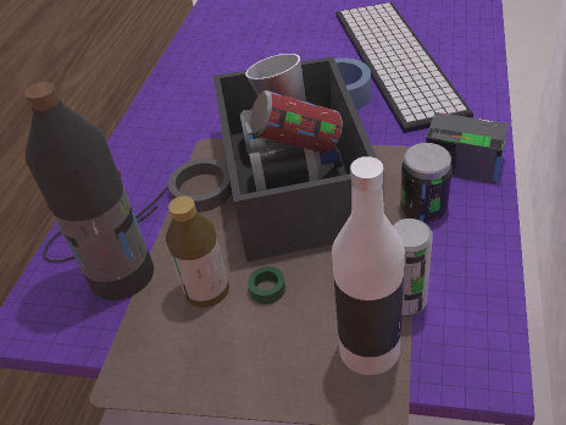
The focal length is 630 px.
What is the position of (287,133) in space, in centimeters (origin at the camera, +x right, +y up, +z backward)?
(0.6, 11.1, -89.1)

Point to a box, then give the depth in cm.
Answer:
(470, 145), 93.1 cm

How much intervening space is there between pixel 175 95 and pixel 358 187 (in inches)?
28.58

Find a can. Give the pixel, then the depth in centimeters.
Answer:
(415, 263), 73.3 centimeters

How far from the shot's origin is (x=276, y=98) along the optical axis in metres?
0.879

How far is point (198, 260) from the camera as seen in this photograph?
0.793 metres

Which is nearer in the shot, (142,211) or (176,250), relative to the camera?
(176,250)

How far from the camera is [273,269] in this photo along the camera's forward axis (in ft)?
2.846

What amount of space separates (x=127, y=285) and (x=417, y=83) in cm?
62.7

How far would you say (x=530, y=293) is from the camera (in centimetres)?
161.5

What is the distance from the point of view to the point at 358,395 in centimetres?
74.5

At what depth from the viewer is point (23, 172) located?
1157mm

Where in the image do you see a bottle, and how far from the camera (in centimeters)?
[368, 276], 62.7 centimeters

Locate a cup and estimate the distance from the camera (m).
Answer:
[279, 82], 0.931 m

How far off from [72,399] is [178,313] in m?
0.659

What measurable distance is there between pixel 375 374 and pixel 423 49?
0.720 metres

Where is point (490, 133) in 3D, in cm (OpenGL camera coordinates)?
(31.9, 12.1, -94.1)

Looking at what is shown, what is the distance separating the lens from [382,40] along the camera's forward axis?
125.9 cm

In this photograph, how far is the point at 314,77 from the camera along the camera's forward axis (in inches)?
41.46
